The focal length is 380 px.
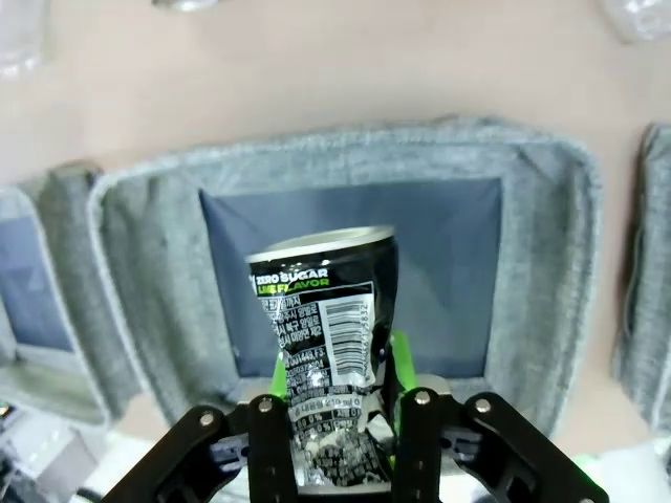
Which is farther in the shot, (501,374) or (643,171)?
(501,374)

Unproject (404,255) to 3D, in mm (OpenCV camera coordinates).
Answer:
(48, -4, 257)

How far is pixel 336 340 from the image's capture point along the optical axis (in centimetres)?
11.2

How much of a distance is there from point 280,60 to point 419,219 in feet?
0.47

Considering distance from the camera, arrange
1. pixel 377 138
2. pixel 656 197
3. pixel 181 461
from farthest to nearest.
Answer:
pixel 656 197 > pixel 377 138 > pixel 181 461

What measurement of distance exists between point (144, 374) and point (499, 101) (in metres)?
0.30

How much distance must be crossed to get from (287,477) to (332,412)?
0.113 feet

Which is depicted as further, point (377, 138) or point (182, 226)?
point (182, 226)

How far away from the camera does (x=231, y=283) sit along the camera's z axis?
28.5cm

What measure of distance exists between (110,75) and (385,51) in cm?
21.8

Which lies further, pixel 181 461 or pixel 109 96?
pixel 109 96

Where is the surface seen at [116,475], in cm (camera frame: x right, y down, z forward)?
(-34.2, 33.8, 46.6)

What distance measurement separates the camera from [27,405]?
28.9 centimetres

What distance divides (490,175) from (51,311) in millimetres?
437

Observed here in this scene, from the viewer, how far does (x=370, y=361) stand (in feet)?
0.37

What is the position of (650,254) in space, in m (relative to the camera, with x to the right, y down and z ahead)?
(0.220, -0.005, 0.199)

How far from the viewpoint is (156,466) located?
8.3 centimetres

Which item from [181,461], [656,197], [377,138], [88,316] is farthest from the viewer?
[88,316]

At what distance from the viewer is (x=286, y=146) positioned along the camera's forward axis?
0.17 metres

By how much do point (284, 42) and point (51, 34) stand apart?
0.24 meters

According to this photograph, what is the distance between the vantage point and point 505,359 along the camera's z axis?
0.862 ft

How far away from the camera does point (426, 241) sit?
251 millimetres

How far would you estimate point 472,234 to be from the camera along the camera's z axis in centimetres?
24.4
